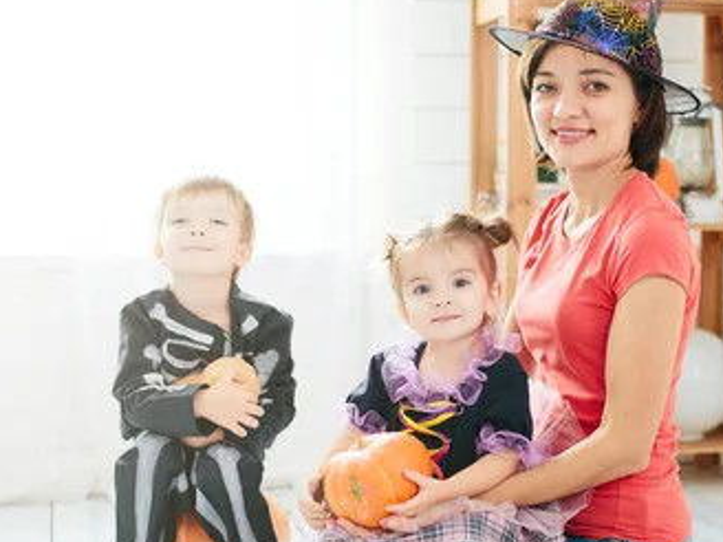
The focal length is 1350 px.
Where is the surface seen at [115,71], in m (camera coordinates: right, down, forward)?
(-0.60, -0.49, 3.38)

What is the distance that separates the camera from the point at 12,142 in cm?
334

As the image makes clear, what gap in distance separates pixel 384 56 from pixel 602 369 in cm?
149

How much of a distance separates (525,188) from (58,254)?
3.84 ft

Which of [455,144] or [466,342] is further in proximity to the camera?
[455,144]

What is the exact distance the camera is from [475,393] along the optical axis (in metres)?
2.12

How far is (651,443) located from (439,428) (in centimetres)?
33

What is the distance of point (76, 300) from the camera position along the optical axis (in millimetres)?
3427

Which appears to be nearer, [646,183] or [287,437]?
[646,183]

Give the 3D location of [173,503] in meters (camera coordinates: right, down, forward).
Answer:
(-0.34, 0.42, 2.48)

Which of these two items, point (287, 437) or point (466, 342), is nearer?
point (466, 342)

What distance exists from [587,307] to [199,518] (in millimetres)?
827

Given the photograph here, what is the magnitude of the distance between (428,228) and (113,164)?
1429 mm

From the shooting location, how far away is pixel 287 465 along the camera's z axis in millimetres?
3554

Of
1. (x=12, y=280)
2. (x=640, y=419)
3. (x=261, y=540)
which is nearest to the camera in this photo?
(x=640, y=419)

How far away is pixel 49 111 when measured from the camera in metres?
3.35

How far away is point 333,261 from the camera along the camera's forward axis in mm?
3513

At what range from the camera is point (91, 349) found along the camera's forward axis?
338 centimetres

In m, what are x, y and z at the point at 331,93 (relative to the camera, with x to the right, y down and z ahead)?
(-0.08, -0.45, 3.48)

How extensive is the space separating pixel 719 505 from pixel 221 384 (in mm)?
1410

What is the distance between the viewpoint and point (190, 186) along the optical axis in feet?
8.18

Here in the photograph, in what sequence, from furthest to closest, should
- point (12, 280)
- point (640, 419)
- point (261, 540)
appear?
point (12, 280) → point (261, 540) → point (640, 419)

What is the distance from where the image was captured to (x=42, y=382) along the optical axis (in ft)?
11.3
